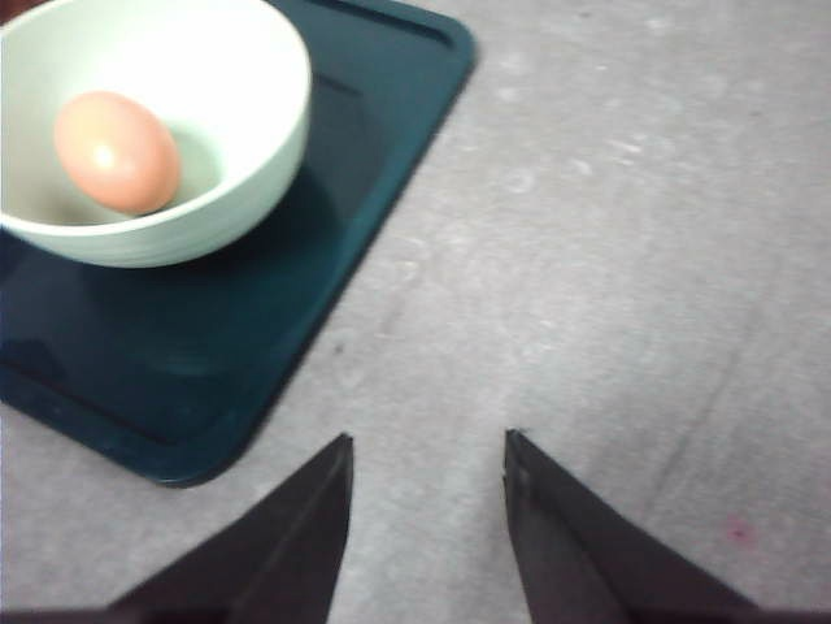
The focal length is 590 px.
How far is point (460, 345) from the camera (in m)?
0.237
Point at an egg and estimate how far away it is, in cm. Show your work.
Location: (117, 152)
Endpoints: (80, 190), (154, 116)
Apparent span = sqrt((154 - 80)**2 + (190 - 116)**2) = 105 px
Actual span ~ 4.0 cm
Depth = focal length * actual span / apparent span = 590 * 4.0 / 105 = 22.5 cm
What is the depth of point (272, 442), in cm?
21.8
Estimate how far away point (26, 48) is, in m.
0.222
